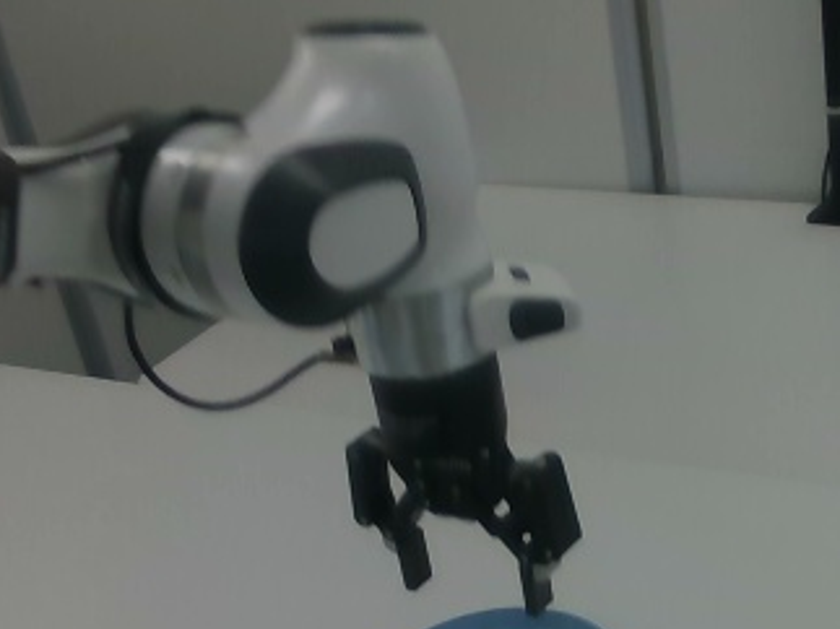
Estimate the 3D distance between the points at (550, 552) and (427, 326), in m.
0.153
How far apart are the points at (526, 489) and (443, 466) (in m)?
0.058
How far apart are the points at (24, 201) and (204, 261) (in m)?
0.090
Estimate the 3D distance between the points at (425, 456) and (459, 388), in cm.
4.6
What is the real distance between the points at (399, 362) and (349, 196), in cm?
12.5
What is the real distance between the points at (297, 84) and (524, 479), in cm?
24.8
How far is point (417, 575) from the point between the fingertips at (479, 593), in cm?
4.5
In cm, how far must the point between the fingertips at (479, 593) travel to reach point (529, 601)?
4.8
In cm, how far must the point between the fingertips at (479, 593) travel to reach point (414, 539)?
5.4
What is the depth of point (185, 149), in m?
0.779
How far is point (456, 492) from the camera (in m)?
0.924
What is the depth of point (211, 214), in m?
0.752
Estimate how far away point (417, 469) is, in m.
0.942
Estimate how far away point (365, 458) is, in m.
0.960
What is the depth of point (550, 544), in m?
0.918
